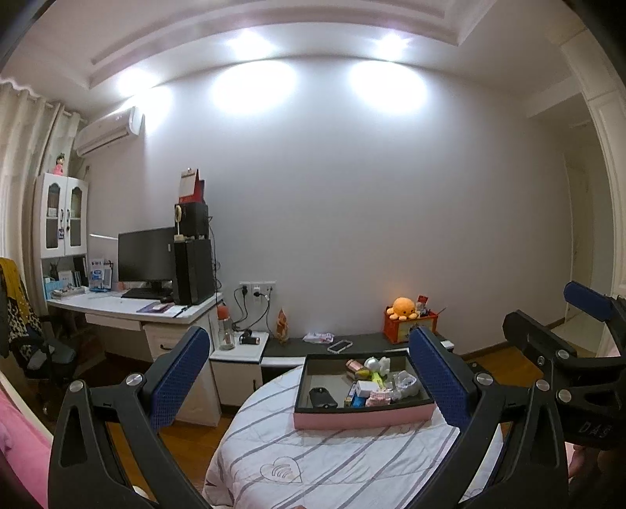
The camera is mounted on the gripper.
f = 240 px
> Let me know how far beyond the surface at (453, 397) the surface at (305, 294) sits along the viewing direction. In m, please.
1.48 m
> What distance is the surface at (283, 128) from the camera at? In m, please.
1.47 m
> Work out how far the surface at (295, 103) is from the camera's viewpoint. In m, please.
1.46 m
